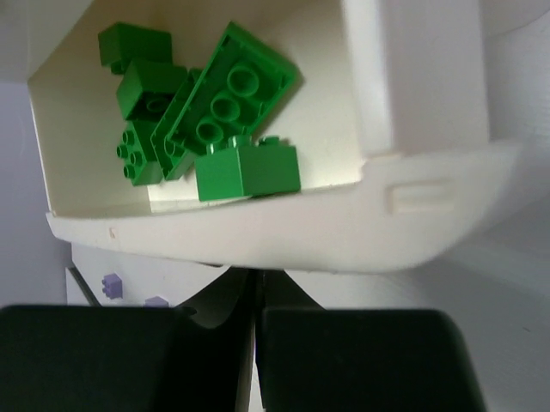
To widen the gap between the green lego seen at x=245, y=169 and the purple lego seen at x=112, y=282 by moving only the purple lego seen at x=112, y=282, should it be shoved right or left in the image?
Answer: Left
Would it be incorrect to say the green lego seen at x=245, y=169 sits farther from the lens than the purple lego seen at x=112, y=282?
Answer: Yes
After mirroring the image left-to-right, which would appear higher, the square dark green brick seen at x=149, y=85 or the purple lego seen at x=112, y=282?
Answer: The square dark green brick
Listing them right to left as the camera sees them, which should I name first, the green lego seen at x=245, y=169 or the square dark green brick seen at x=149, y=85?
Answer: The green lego
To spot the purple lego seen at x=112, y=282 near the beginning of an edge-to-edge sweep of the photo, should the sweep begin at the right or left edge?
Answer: Left
